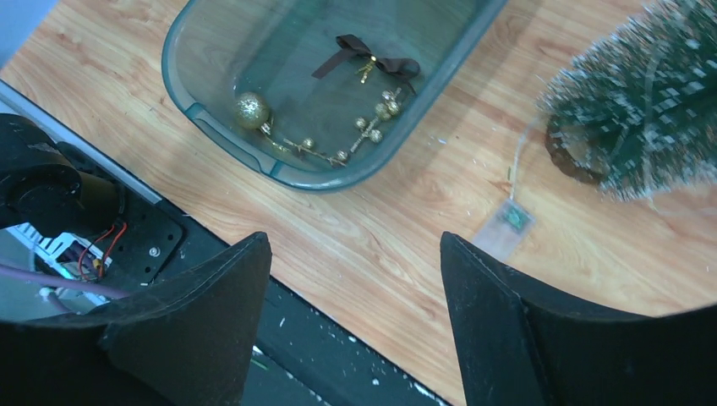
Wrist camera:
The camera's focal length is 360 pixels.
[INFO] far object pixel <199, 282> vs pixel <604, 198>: pixel <604, 198>
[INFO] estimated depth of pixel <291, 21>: 16.8 inches
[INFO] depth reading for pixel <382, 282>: 14.0 inches
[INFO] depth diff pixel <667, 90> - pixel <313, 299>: -6.7 inches
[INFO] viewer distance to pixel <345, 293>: 14.1 inches
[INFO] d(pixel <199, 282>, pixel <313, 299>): 10.9 inches
